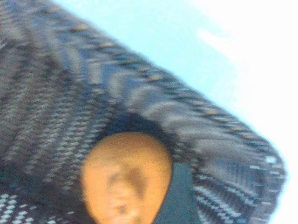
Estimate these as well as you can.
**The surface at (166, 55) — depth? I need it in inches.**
8.0 inches

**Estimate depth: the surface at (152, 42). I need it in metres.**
0.204 metres

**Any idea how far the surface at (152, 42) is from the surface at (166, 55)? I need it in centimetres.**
1.6 centimetres

